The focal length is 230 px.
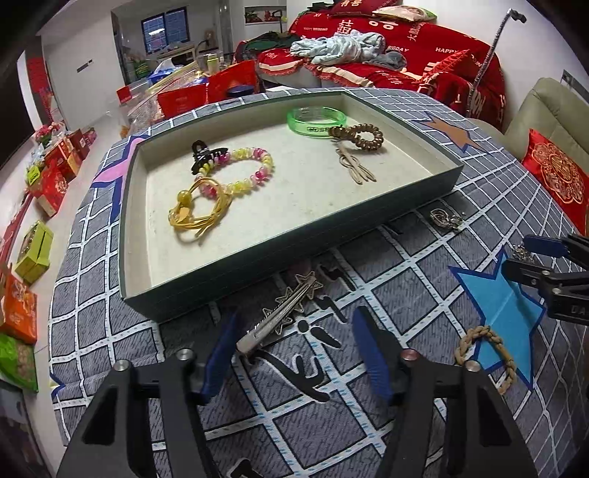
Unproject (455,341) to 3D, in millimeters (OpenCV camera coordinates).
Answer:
(101, 57, 111)

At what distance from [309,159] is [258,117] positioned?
10.5 centimetres

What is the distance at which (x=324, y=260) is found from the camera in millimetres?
146

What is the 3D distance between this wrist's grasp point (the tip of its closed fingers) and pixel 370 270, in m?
0.054

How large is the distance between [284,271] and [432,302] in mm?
99

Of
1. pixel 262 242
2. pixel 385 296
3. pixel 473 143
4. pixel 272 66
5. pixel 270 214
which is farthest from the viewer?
pixel 272 66

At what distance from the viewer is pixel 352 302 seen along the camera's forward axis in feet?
0.423

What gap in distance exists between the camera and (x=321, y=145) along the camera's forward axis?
0.222 m

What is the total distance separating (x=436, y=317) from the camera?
121 millimetres

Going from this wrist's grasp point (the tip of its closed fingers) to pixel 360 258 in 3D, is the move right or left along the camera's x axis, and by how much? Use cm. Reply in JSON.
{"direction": "right", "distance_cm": 4.2}

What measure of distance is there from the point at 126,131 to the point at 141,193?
700mm

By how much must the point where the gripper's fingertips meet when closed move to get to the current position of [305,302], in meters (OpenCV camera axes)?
(0.005, -0.005, -0.002)

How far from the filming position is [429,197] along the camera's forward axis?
17.2 centimetres

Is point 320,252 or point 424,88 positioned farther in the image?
point 424,88

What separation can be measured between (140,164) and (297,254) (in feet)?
0.685

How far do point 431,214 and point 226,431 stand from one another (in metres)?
0.211

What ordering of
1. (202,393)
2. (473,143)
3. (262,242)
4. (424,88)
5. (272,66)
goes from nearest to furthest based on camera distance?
(202,393) → (262,242) → (473,143) → (424,88) → (272,66)

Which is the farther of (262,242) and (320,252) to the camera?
(320,252)

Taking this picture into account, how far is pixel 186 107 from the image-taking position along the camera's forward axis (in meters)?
0.514

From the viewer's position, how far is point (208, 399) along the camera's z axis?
0.062m

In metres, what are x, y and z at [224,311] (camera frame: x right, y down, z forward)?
(-0.043, 0.035, 0.125)

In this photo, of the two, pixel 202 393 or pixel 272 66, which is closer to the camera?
pixel 202 393

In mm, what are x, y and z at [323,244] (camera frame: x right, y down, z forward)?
(17, -5, 142)

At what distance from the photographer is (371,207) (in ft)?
0.442

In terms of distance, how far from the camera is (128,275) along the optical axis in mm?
106

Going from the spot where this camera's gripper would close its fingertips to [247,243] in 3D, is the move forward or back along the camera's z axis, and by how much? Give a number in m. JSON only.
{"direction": "forward", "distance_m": 0.021}

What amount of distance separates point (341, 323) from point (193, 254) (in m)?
0.108
